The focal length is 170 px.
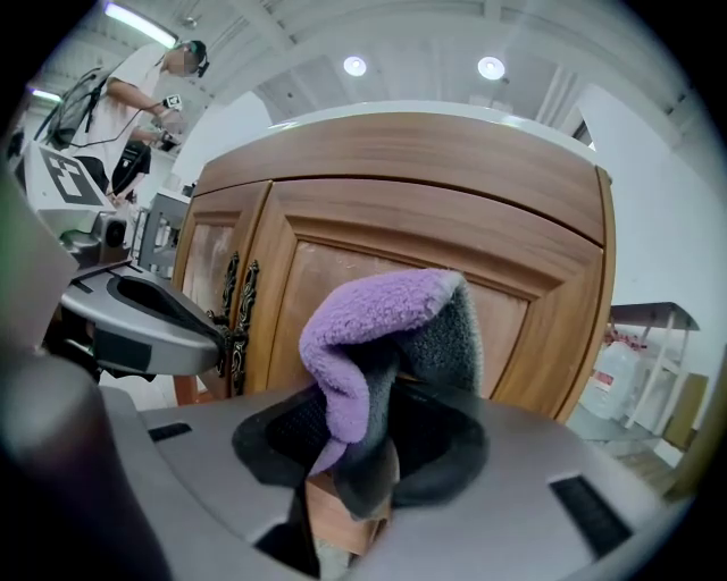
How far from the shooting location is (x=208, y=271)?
188 millimetres

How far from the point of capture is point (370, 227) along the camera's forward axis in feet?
0.344

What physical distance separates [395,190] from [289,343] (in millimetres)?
139

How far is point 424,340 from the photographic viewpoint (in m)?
0.076

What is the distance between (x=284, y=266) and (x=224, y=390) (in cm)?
17.2

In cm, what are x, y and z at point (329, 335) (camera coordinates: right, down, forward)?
(-1.3, 1.7, 6.6)

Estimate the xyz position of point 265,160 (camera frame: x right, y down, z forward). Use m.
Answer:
(-0.109, -0.149, 0.148)

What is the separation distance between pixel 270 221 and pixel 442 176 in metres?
0.138

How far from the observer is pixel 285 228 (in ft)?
0.423

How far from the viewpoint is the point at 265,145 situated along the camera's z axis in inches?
5.98

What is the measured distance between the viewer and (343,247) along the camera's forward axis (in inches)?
4.58

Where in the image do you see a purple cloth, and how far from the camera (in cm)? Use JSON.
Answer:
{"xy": [375, 329], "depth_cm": 6.0}

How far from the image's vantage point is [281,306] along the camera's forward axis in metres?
0.135

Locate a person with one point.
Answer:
[138, 81]

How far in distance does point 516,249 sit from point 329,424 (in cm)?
13.6

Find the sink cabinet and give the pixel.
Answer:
(545,305)

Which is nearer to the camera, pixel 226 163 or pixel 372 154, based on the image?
pixel 372 154

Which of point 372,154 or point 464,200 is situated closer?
point 464,200

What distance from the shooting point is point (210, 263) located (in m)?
0.186

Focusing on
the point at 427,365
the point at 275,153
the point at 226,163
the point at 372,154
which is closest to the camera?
the point at 427,365
